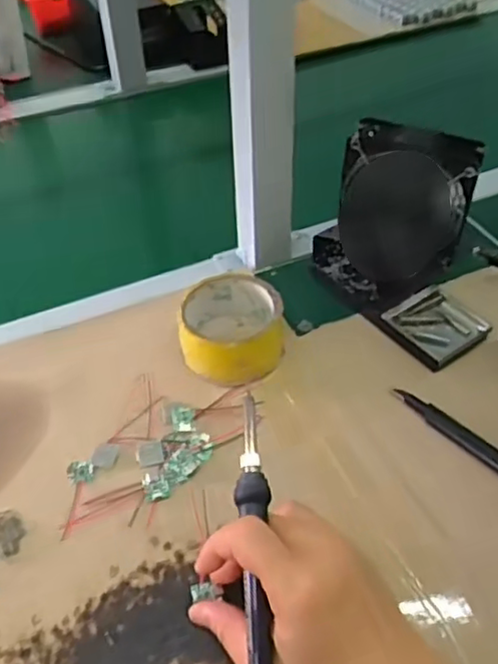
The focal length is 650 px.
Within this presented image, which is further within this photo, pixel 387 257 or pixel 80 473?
pixel 387 257

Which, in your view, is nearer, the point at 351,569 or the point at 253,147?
the point at 351,569

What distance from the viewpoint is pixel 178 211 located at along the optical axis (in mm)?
974

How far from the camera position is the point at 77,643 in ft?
1.31

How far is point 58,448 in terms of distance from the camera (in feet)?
1.63

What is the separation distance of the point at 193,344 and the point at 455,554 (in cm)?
24.8

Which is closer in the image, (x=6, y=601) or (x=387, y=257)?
(x=6, y=601)

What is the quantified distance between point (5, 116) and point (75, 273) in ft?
0.78

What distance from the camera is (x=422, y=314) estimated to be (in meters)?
0.58

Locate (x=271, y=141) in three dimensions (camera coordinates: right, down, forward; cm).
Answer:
(1.9, -16.1, 54.7)

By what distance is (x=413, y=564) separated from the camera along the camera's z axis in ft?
1.40

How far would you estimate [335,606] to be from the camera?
0.34 meters

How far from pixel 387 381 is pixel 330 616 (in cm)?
24.1

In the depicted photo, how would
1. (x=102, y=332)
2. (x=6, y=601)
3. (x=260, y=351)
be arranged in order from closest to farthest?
1. (x=6, y=601)
2. (x=260, y=351)
3. (x=102, y=332)

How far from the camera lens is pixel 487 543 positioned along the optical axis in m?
0.43

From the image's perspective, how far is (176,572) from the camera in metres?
0.43

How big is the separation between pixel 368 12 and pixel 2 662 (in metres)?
1.13

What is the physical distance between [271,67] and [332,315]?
224 mm

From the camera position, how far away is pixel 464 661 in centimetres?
38.6

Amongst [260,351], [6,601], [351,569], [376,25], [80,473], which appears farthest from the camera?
[376,25]

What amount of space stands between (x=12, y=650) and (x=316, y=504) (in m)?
0.21

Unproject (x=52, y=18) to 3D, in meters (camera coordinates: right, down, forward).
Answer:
(-0.334, -0.533, 1.107)

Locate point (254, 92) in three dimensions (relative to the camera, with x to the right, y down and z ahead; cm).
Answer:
(0.4, -19.0, 51.3)
